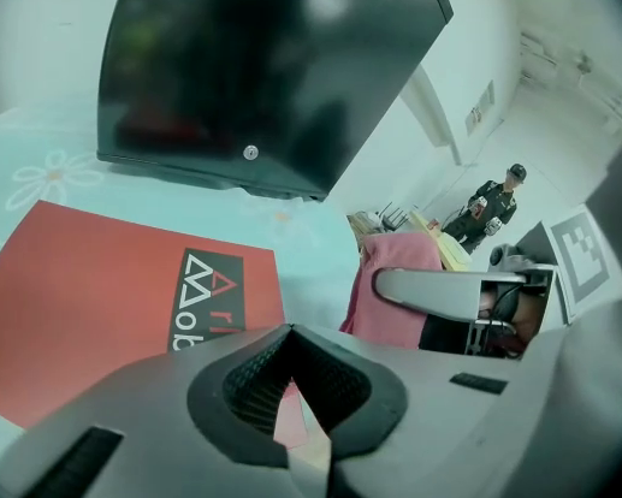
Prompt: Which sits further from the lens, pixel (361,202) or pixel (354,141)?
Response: Pixel (361,202), I'd say.

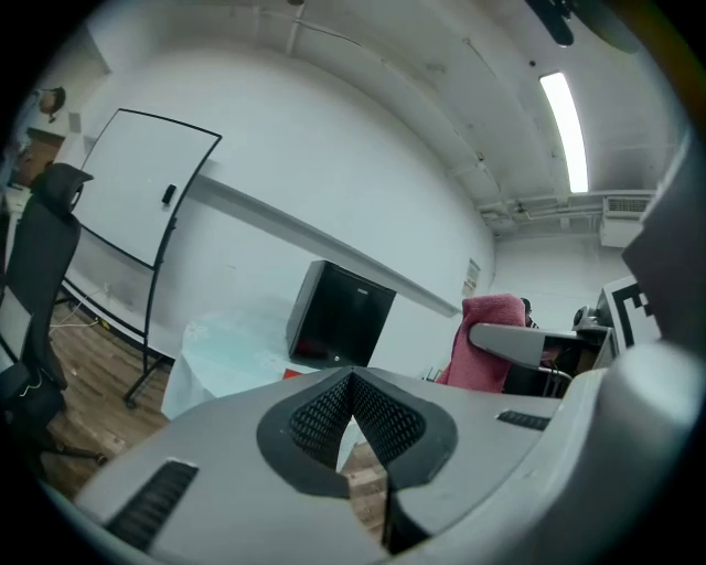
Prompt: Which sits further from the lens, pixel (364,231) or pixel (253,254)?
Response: Pixel (364,231), I'd say.

